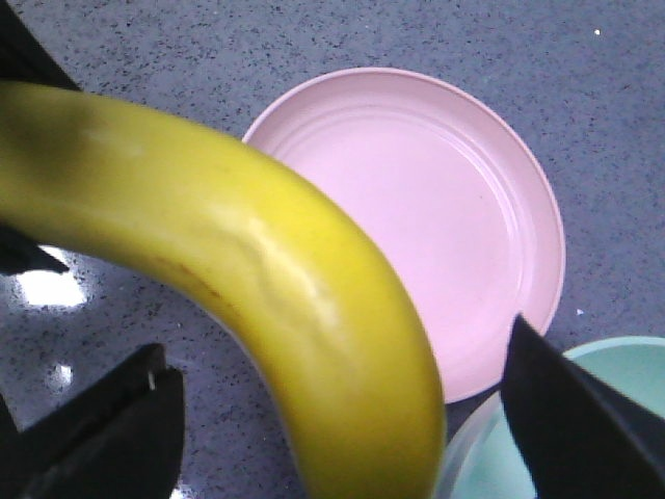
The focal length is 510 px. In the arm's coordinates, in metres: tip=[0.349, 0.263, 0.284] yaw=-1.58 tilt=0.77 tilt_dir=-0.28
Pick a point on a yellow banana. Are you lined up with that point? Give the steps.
Yellow banana: pixel (135, 186)
Spot straight below the gripper: (342, 378)
Error right in the image ≈ -0.047 m
Error up in the image ≈ 0.038 m
Image right, in the arm's axes = (cos(yaw), sin(yaw)) = (cos(-1.58), sin(-1.58)) = (-0.009, -1.000)
Image up, in the arm's axes = (-sin(yaw), cos(yaw)) = (1.000, -0.009)
Move = error right * image right + error up * image up = -0.047 * (-0.009, -1.000) + 0.038 * (1.000, -0.009) = (0.038, 0.047) m
Goal = tip + move = (0.349, 0.263) + (0.038, 0.047) = (0.387, 0.310) m
Distance to move = sqrt(0.038^2 + 0.047^2) = 0.060 m
Lined up (within 0.02 m)? 0.060 >= 0.02, so no
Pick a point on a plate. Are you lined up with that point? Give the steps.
Plate: pixel (428, 171)
Spot straight below the gripper: (342, 378)
Error right in the image ≈ 0.098 m
Error up in the image ≈ 0.144 m
Image right, in the arm's axes = (cos(yaw), sin(yaw)) = (cos(-1.58), sin(-1.58)) = (-0.009, -1.000)
Image up, in the arm's axes = (-sin(yaw), cos(yaw)) = (1.000, -0.009)
Move = error right * image right + error up * image up = 0.098 * (-0.009, -1.000) + 0.144 * (1.000, -0.009) = (0.143, -0.099) m
Goal = tip + move = (0.349, 0.263) + (0.143, -0.099) = (0.492, 0.164) m
Distance to move = sqrt(0.143^2 + (-0.099)^2) = 0.174 m
Lined up (within 0.02 m)? 0.174 >= 0.02, so no
